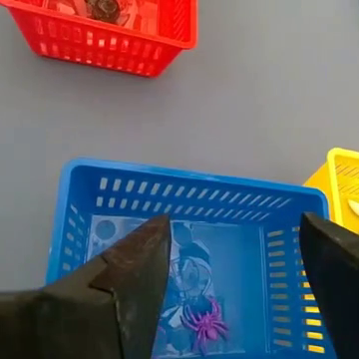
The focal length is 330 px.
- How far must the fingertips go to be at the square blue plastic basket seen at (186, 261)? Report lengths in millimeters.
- Roughly 112 mm.
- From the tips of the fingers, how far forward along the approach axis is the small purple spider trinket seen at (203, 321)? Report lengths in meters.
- Roughly 0.061 m.
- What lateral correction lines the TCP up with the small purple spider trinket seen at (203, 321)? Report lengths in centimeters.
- Left: 1.0 cm.
